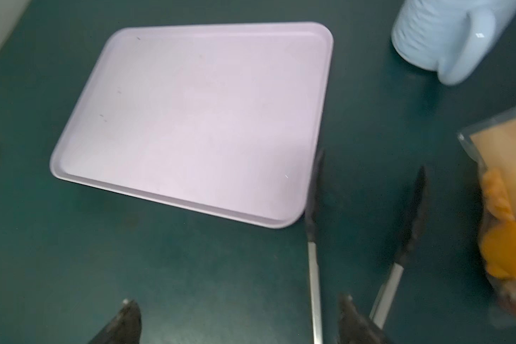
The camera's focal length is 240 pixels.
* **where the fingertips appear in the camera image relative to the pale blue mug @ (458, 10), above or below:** below
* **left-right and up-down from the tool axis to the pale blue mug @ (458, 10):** 21cm to the right / 12cm up
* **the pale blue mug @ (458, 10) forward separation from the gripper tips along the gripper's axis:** 21cm
